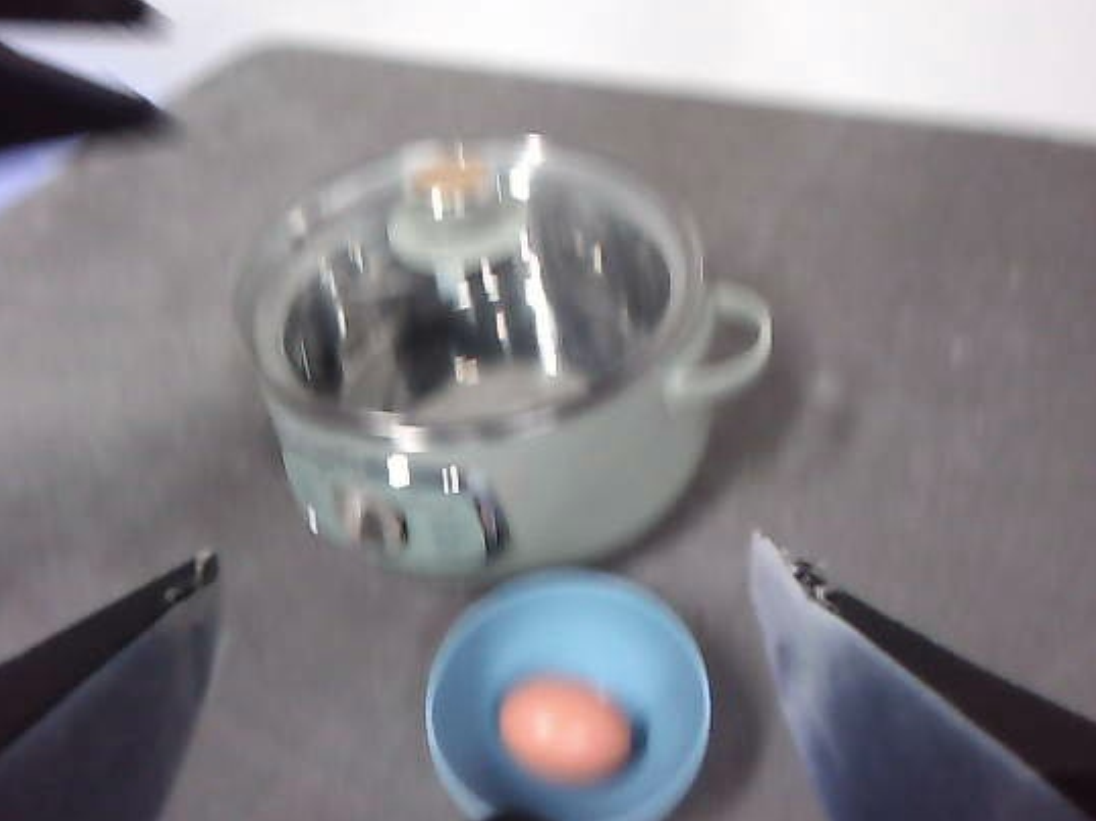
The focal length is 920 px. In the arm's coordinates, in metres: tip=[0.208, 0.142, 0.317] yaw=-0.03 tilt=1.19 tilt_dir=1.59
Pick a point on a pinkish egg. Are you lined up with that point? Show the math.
Pinkish egg: pixel (563, 728)
Where the gripper would land if lowered vertically: below the picture
Offset right in the picture ≈ 0.001 m
Offset up in the picture ≈ 0.113 m
Picture right, in the arm's axes = (cos(yaw), sin(yaw)) = (cos(-0.03), sin(-0.03)) = (1.000, -0.030)
Picture up, in the arm's axes = (-sin(yaw), cos(yaw)) = (0.030, 1.000)
Move = offset right × picture right + offset up × picture up = 0.001 × (1.000, -0.030) + 0.113 × (0.030, 1.000) = (0.004, 0.113) m
Goal = tip + move = (0.208, 0.142) + (0.004, 0.113) = (0.212, 0.255) m
Distance to move = √(0.004² + 0.113²) = 0.113 m
Lined up (within 0.02 m)? 0.113 ≥ 0.02, so no
